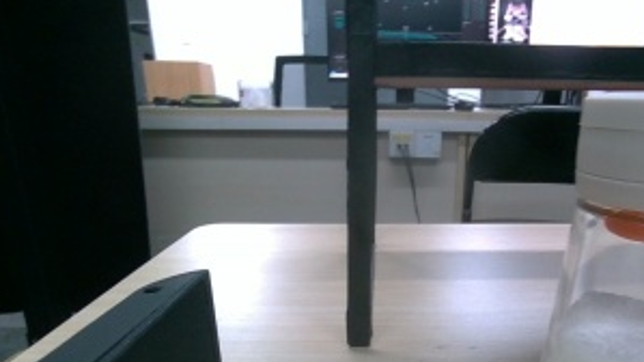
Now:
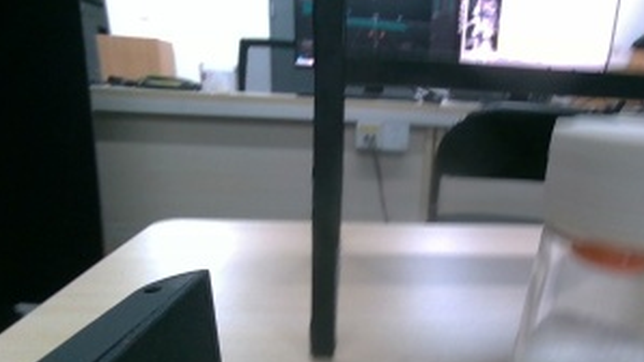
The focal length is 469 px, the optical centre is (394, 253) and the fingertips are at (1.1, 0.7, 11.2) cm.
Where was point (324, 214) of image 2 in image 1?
[358, 210]
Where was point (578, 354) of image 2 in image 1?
[616, 327]
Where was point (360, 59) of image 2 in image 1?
[391, 45]
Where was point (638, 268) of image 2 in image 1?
out of view
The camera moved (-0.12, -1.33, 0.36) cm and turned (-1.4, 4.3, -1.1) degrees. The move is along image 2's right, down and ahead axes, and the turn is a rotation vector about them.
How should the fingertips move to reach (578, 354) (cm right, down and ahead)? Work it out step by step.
Same point in image 1: (616, 327)
Lens distortion: small
With the camera's turn undone = (616, 327) rotated by (1.4, -4.3, 1.1) degrees = (572, 317)
Shift in y = 317 − 354 = -37 px
Pixels from centre = 317 − 253 = 64 px
Depth = (focal length × move down − pixels from centre × move ahead) / shift = (469 × (-1.33) − 64 × 0.36) / (-37) = (-623.77 − 23.04) / (-37) = -646.81 / (-37) = 17.5 cm
Right of the camera = (x − centre x) × depth / focal length = (578 − 394) × 17.5 / 469 = 6.9 cm
Down from the camera = (y − centre y) × depth / focal length = (354 − 253) × 17.5 / 469 = 3.8 cm
From the fingertips = (right, down, depth) − fingertips = (6.9, 3.8, 17.5) − (1.1, 0.7, 11.2) = (5.8, 3.1, 6.3) cm
Between the fingers? no
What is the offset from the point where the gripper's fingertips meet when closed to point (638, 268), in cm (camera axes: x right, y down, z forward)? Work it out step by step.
Same point in image 1: out of view, so can't triangulate
Depth ≈ 17.0 cm
Right of the camera = (x − centre x) × depth / focal length = (638 − 394) × 17.0 / 469 = 8.8 cm
Down from the camera = (y − centre y) × depth / focal length = (268 − 253) × 17.0 / 469 = 0.5 cm
From the fingertips = (right, down, depth) − fingertips = (8.8, 0.5, 17.0) − (1.1, 0.7, 11.2) = (7.7, -0.2, 5.8) cm
Between the fingers? no
